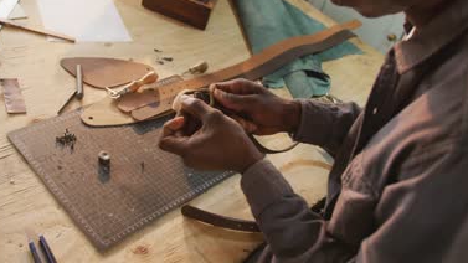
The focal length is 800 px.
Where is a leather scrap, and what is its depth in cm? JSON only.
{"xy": [237, 71], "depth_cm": 141.4}
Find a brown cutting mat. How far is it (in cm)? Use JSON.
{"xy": [116, 187], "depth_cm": 112.9}
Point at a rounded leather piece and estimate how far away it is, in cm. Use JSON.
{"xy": [106, 71], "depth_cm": 131.3}
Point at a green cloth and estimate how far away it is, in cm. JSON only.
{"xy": [277, 25], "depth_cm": 155.3}
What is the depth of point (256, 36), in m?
1.516
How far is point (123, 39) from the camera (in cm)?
140.6
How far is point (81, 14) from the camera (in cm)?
143.4
